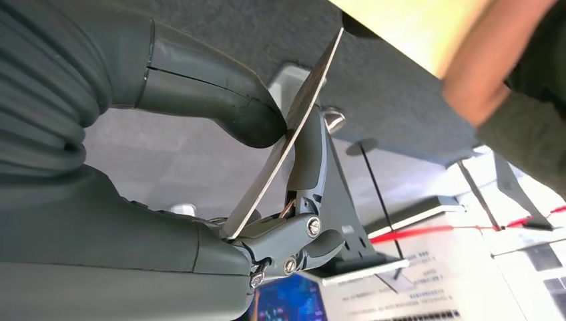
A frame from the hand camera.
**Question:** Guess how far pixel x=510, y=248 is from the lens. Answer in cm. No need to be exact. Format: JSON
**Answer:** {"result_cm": 530}

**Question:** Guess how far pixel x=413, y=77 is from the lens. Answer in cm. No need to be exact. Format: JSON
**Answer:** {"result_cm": 207}

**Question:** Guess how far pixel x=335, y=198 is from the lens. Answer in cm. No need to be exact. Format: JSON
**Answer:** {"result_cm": 143}

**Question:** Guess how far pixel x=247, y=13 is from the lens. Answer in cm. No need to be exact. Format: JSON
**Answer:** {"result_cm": 132}

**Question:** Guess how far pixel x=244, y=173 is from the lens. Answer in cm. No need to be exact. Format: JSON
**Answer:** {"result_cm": 283}

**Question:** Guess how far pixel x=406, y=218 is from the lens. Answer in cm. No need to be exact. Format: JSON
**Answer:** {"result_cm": 596}

